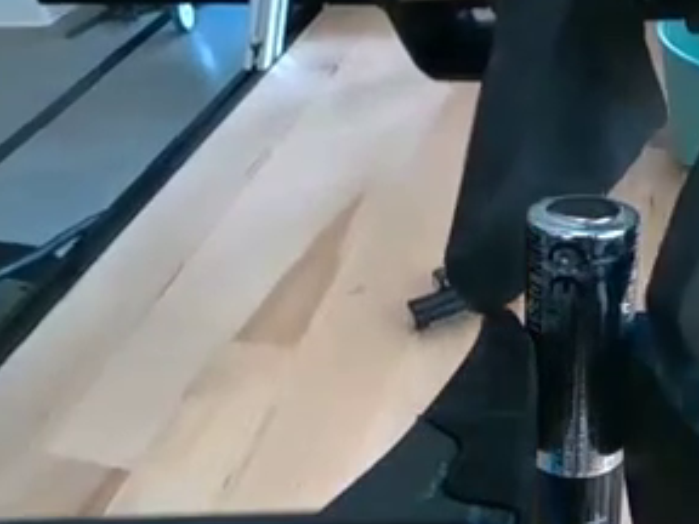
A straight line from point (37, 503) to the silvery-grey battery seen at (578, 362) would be 11.3 inches long.
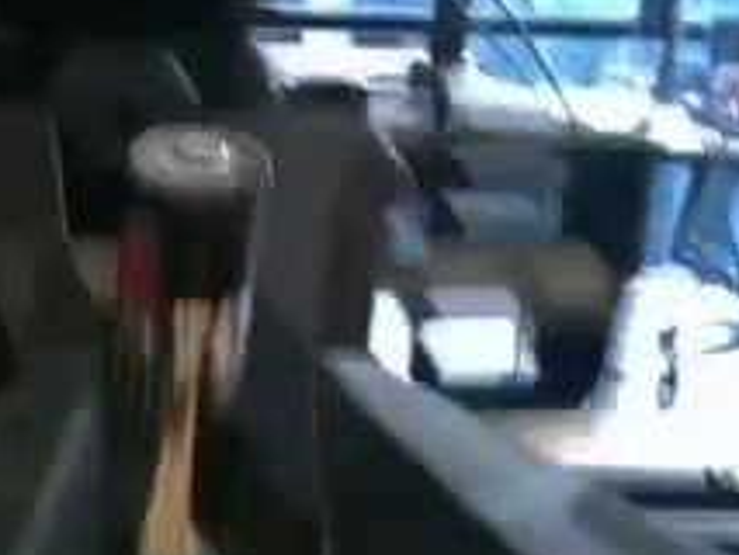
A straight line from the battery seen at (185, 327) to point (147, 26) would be 3.5 inches long.
